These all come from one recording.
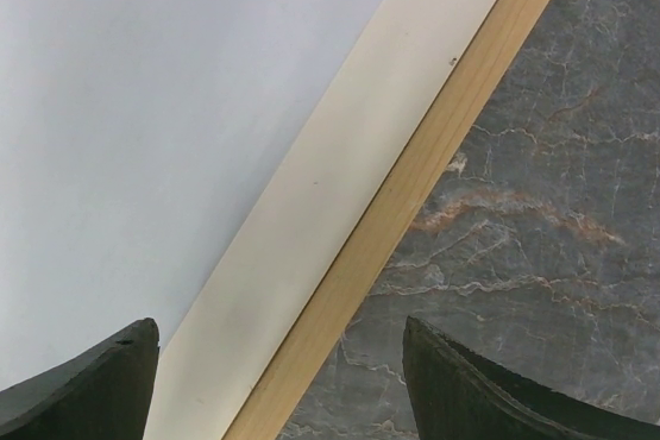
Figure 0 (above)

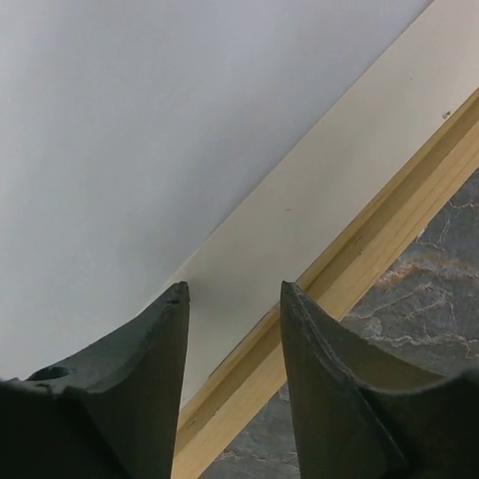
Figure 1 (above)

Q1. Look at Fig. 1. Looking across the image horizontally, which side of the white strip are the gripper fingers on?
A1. left

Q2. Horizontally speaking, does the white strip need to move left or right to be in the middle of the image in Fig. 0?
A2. left

